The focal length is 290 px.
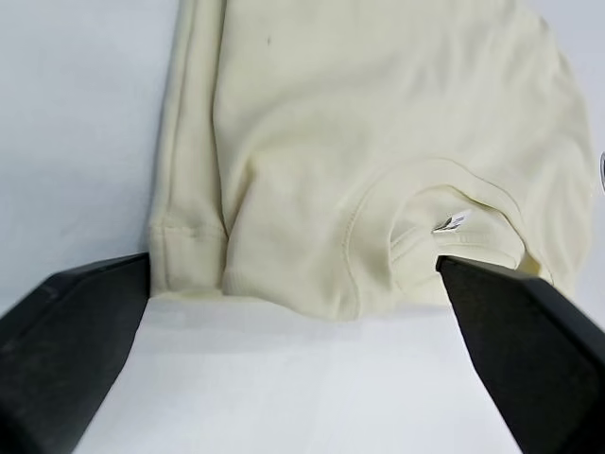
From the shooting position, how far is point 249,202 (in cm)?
8.9

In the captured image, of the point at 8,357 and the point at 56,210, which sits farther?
the point at 56,210

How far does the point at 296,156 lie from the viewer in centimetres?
9.5

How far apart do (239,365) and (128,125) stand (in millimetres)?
99

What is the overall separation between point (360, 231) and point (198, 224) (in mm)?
58

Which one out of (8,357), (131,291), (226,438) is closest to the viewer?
(8,357)

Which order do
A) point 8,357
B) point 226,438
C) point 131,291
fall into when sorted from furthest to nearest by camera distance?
point 226,438, point 131,291, point 8,357

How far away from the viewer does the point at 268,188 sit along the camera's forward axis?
9.0 centimetres

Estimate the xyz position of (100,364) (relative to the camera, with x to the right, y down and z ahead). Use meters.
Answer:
(-0.049, 0.030, 0.069)

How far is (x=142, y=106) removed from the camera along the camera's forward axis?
0.320 ft

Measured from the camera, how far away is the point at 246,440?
12.0 cm

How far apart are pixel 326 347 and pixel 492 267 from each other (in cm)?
8.7

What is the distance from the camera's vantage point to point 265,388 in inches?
4.93

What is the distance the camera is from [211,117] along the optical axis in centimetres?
9.1

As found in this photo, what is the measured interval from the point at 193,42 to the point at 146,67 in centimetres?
1.8

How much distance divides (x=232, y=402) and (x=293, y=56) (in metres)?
0.134

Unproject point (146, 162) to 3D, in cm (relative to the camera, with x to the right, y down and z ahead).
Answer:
(-5.4, -2.7, 9.8)

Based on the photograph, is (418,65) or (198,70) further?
(418,65)

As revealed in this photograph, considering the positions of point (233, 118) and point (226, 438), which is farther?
point (226, 438)

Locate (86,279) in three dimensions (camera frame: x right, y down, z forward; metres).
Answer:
(-0.048, 0.008, 0.064)

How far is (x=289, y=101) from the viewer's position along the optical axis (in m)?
0.095

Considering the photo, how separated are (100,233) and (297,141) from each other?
7.1 cm

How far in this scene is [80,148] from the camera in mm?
90
